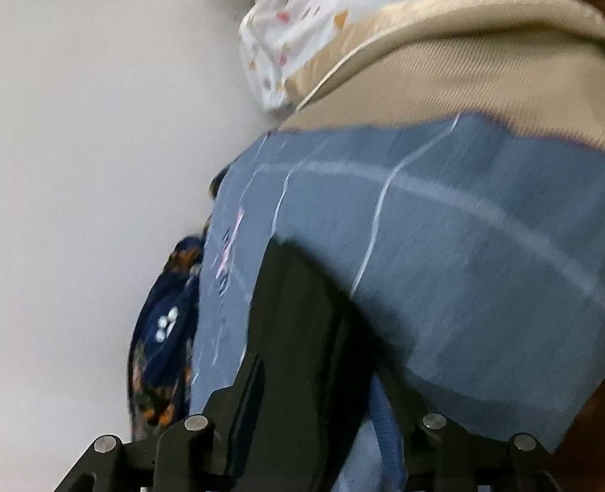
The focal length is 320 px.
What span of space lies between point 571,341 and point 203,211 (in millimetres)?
717

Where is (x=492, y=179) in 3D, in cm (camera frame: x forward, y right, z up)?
(9.4, 6.6, 2.5)

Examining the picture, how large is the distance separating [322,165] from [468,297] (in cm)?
13.5

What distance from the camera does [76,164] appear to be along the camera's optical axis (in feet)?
1.876

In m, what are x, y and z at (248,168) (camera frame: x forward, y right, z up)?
(0.428, -0.075, 0.109)

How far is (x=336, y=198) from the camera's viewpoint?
0.166 meters

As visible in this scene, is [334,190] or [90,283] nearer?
[334,190]

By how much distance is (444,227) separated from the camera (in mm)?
99

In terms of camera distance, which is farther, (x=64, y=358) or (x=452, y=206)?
(x=64, y=358)

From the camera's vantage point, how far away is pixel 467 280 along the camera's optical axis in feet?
0.291

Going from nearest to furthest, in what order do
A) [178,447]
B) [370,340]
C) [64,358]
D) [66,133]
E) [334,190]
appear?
[178,447]
[370,340]
[334,190]
[66,133]
[64,358]

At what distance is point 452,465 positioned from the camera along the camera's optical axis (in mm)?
55

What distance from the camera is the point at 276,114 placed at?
68.0 cm

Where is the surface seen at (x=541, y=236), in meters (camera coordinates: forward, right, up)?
(0.081, 0.077, 0.006)

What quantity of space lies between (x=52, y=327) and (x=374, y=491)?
0.846 metres

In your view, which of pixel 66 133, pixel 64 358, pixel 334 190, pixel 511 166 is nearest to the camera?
pixel 511 166

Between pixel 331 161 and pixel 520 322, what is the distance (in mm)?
145

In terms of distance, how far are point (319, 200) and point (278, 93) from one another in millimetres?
493

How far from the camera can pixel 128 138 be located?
61.2cm

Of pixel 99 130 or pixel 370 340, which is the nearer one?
pixel 370 340

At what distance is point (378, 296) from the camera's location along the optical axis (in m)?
0.122

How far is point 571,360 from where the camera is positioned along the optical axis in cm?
6.6

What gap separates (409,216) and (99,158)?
0.722 meters
